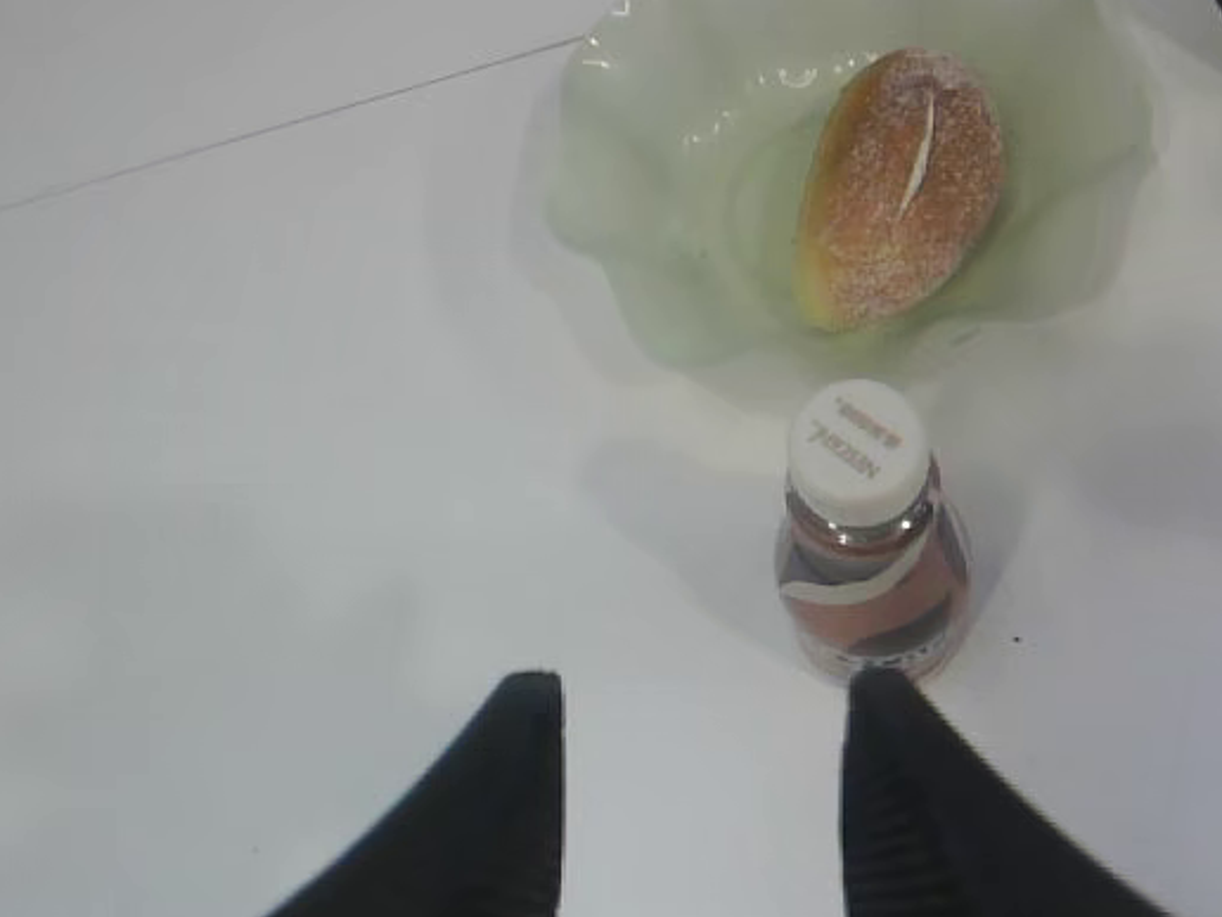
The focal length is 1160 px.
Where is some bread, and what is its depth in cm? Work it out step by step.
Location: (905, 178)
Edges: (870, 323), (936, 56)
Apparent size = sqrt((936 - 870)^2 + (323 - 56)^2) = 275 px
Actual size ≈ 10.0 cm
Depth = focal length * actual size / apparent size = 1160 * 10.0 / 275 = 42.2 cm
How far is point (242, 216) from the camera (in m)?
0.53
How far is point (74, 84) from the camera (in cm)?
58.7
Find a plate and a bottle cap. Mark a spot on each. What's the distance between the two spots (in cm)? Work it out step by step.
Plate: pixel (702, 88), depth ≈ 48.6 cm
Bottle cap: pixel (858, 449), depth ≈ 25.8 cm
Difference across the image ≈ 15.3 cm
Depth difference = 48.6 - 25.8 = 22.8 cm
Total distance = sqrt(difference across the image^2 + depth difference^2) = sqrt(15.3^2 + 22.8^2) = 27.5 cm
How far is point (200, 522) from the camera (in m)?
0.48
